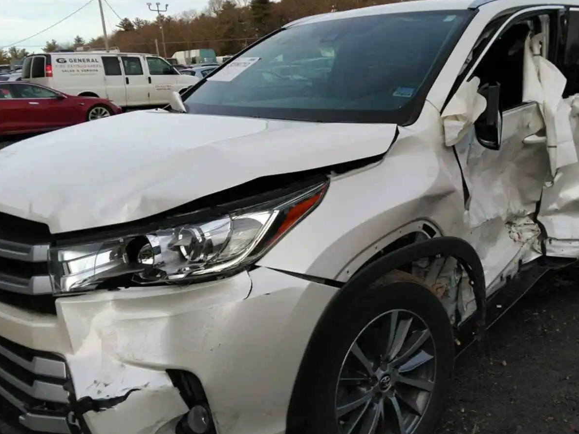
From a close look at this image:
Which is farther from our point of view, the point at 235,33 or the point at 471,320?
the point at 235,33

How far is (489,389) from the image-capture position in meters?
3.07

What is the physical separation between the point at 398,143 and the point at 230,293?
95 cm

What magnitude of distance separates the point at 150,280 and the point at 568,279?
3.49 m

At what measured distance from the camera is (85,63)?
1932 centimetres

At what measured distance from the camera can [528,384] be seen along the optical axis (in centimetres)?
309

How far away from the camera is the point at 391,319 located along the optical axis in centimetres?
235

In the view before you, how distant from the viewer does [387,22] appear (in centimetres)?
338

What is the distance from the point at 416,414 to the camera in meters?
2.54

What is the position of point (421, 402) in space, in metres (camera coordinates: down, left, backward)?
(0.75, -0.54, -2.55)

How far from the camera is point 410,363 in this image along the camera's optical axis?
8.13 feet

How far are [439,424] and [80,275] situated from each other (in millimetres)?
1719

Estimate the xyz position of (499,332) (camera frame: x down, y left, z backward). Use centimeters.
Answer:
(69, -125, -366)

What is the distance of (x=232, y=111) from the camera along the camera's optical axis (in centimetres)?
316

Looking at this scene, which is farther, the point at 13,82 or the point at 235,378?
the point at 13,82

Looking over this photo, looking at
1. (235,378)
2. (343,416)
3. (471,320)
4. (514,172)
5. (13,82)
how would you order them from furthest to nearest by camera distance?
(13,82) → (514,172) → (471,320) → (343,416) → (235,378)

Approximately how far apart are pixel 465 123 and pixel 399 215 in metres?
0.62

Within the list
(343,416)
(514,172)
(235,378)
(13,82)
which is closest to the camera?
(235,378)

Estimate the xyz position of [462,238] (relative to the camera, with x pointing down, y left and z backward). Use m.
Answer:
(0.10, -0.76, -2.70)

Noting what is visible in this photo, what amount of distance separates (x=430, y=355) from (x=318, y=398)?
640 mm

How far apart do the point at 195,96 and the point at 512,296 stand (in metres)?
2.08

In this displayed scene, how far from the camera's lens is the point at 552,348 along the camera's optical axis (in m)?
3.45

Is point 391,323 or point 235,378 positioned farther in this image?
point 391,323
